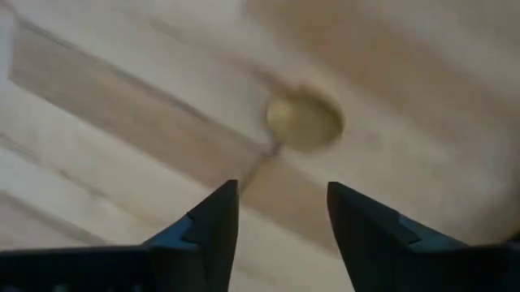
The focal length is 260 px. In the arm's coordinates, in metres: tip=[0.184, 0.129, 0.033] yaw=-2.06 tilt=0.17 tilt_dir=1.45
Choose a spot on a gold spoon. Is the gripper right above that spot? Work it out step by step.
Gold spoon: pixel (299, 123)
Where the gripper would land: (296, 147)
Offset right in the picture ≈ 0.001 m
Offset up in the picture ≈ 0.014 m
Picture right, in the arm's axes = (cos(yaw), sin(yaw)) = (cos(-2.06), sin(-2.06)) = (-0.470, -0.883)
Picture up, in the arm's axes = (-sin(yaw), cos(yaw)) = (0.883, -0.470)
Move = offset right * picture right + offset up * picture up = 0.001 * (-0.470, -0.883) + 0.014 * (0.883, -0.470) = (0.012, -0.007) m
Goal = tip + move = (0.184, 0.129) + (0.012, -0.007) = (0.196, 0.122) m
Length of the move = sqrt(0.012^2 + (-0.007)^2) = 0.014 m
Lined up (within 0.02 m)? 0.014 < 0.02, so yes
